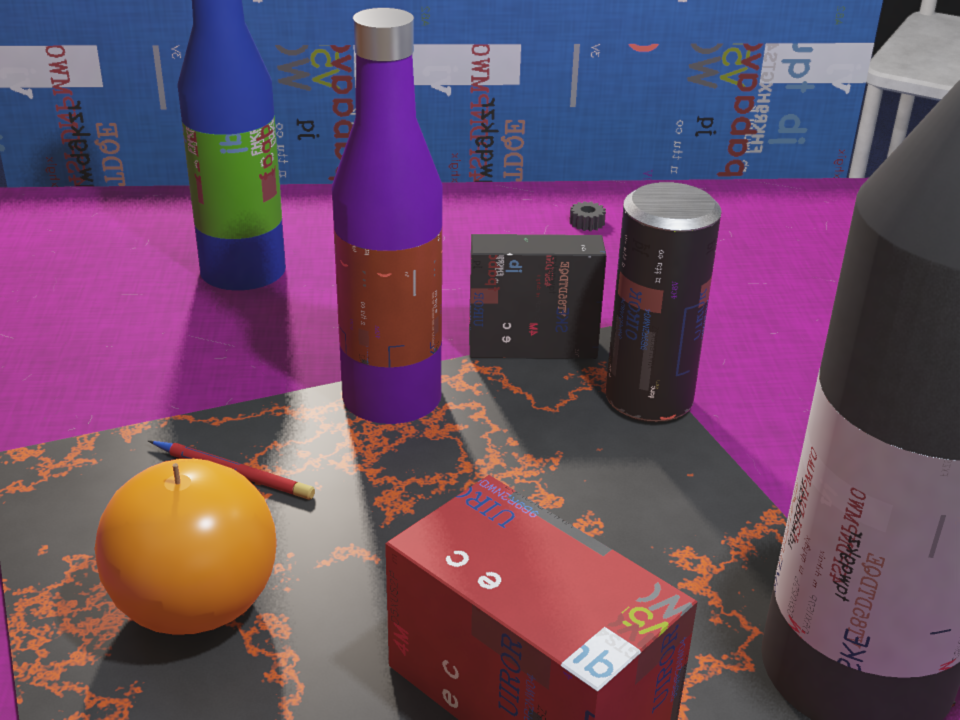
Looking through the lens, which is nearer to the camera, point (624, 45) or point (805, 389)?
point (805, 389)

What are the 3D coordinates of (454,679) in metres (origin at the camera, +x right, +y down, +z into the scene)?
(-0.011, 0.137, 0.527)

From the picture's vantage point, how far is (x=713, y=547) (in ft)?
2.08

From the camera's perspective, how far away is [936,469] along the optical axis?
1.485ft

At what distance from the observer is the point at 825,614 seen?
51.2cm

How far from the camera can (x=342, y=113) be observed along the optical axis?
1.08m

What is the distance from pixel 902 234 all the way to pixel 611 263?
0.47 metres

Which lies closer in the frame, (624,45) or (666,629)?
(666,629)

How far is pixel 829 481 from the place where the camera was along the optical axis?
0.49 metres

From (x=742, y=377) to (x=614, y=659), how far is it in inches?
13.31

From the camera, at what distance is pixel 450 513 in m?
0.54

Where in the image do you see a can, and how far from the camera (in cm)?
[661,300], 67.3 cm

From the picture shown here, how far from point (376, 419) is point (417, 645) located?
0.669 ft

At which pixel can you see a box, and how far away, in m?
(531,616), 0.487 m

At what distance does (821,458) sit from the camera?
1.605 ft

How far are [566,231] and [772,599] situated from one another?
1.406 ft

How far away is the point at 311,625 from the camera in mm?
584

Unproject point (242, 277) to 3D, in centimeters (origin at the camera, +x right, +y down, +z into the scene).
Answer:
(-16.2, -5.6, 84.0)
